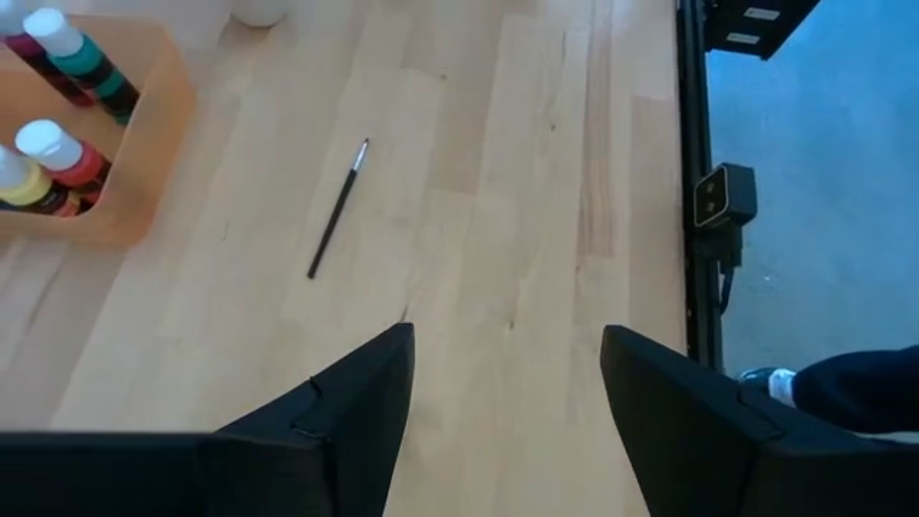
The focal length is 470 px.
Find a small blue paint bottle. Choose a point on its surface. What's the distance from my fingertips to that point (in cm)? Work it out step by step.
Where the fingertips would meet: at (507, 344), depth ≈ 11.0 cm
Small blue paint bottle: at (78, 58), depth ≈ 36.0 cm
Ahead = object depth − fingertip depth = 36.0 − 11.0 = 25.0 cm
Right of the fingertips ≈ -31.2 cm
Down from the fingertips ≈ -17.9 cm
Distance = √(ahead² + right² + down²) = √(25.0² + (-31.2)² + (-17.9)²) = 43.8 cm
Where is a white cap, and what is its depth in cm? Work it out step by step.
Pixel: (46, 144)
Edge pixels: (36, 162), (62, 129)
Size in pixels = √((62 − 36)² + (162 − 129)²) = 42 px
Physical size ≈ 2.7 cm
Distance = focal length × physical size ÷ size in pixels = 470 × 2.7 ÷ 42 = 30.2 cm
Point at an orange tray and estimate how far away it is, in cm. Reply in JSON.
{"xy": [138, 145], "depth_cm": 36.1}
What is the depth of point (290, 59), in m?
0.464
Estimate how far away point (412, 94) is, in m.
0.456
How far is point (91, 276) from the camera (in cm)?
37.7
